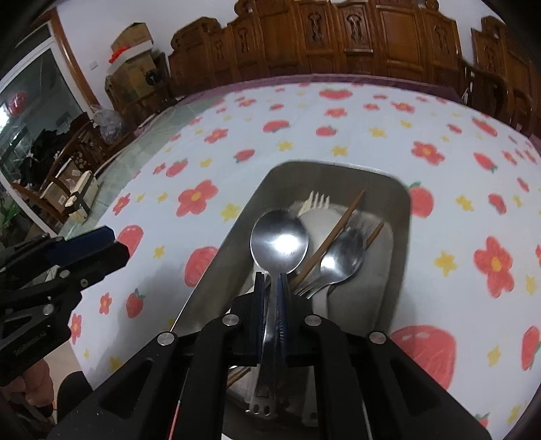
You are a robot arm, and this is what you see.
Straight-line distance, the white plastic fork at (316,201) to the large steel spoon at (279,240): 0.059 m.
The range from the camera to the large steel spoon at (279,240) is 0.148 m.
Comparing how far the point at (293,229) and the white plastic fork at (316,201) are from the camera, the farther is the white plastic fork at (316,201).
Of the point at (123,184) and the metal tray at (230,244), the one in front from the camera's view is the metal tray at (230,244).
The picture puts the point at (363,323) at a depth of 0.135 m.
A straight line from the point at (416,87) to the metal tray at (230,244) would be 1.071 m long.
